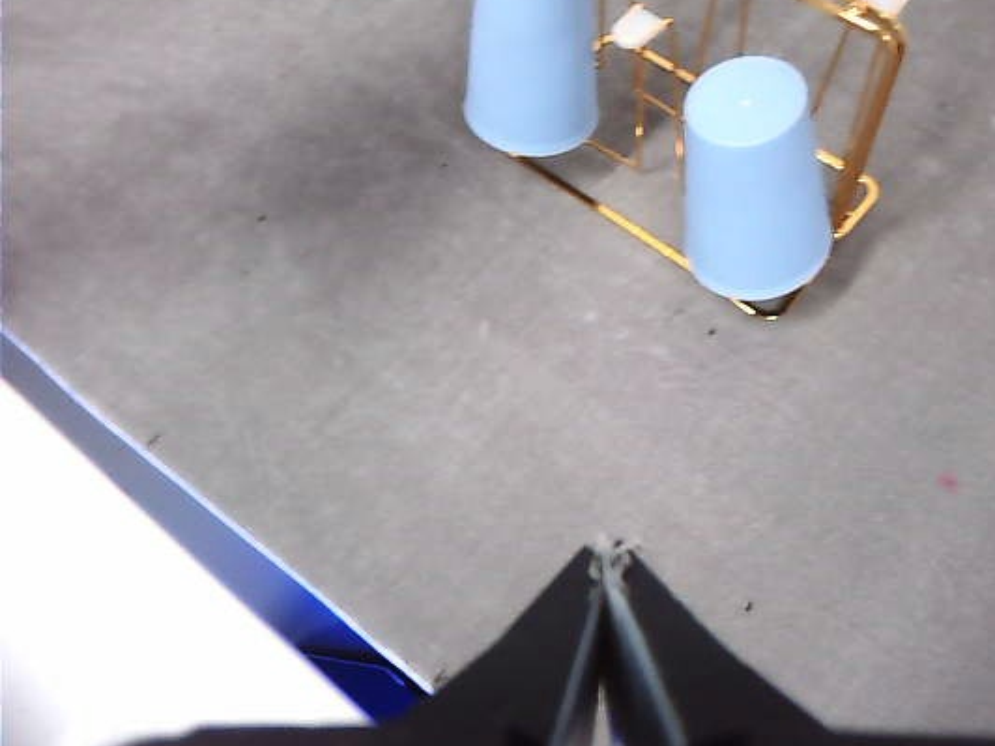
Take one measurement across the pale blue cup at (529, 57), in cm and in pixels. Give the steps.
True size ≈ 6.6 cm
Opposite edges: (470, 57), (593, 57)
Size in the image = 593 - 470 = 123 px
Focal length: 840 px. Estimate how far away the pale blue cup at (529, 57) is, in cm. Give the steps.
Depth = focal length × true size / size in the image = 840 × 6.6 / 123 = 45.1 cm
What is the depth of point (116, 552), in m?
0.451
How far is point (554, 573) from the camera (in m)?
0.448
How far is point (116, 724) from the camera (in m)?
0.416
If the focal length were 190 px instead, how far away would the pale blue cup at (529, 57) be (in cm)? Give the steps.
Depth = focal length × true size / size in the image = 190 × 6.6 / 123 = 10.2 cm
